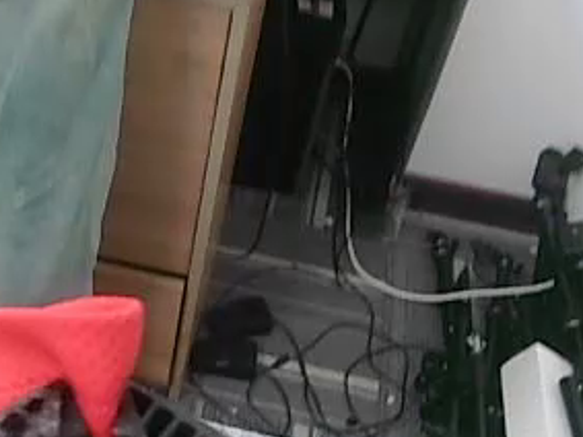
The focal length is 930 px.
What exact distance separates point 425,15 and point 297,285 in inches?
18.14

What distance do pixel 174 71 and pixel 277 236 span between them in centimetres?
69.7

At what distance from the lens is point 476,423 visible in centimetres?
134.9

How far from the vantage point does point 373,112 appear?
5.316 feet

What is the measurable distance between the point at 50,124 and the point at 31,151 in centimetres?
3.1

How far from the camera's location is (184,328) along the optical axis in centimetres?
115.7

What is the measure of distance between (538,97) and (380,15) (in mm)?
323

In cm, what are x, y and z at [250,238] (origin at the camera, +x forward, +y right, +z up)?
(158.4, -6.9, -3.3)

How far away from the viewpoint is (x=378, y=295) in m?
1.548

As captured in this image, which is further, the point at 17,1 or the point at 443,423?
the point at 443,423

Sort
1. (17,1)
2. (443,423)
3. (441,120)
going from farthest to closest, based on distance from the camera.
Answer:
(441,120) > (443,423) > (17,1)

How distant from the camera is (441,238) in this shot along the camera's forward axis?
169.6 cm

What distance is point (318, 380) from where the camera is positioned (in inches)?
54.10

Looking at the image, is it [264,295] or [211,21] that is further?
[264,295]

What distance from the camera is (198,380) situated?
52.21 inches

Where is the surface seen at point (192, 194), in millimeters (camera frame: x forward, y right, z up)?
(1026, -108, 27)

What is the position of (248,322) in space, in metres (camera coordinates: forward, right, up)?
(1.370, -0.062, -0.152)

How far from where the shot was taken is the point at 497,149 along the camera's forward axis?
67.13 inches

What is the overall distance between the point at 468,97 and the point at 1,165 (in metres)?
1.002

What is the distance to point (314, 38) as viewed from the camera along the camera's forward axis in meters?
1.480

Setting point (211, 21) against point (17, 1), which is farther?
point (211, 21)

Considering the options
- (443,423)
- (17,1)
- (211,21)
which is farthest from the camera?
(443,423)

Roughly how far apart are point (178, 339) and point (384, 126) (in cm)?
63.8
